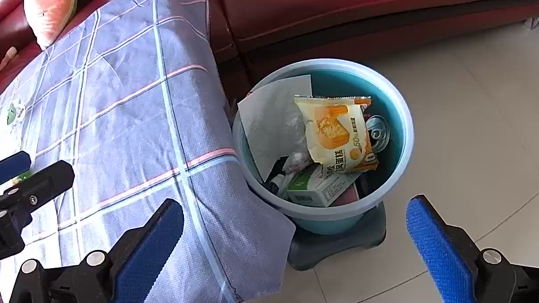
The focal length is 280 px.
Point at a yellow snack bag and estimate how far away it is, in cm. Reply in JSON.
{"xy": [337, 135], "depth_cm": 35.3}
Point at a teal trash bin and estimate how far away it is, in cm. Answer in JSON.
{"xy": [335, 78], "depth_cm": 41.4}
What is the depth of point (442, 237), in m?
0.077
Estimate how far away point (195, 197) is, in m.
0.243
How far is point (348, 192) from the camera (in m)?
0.401
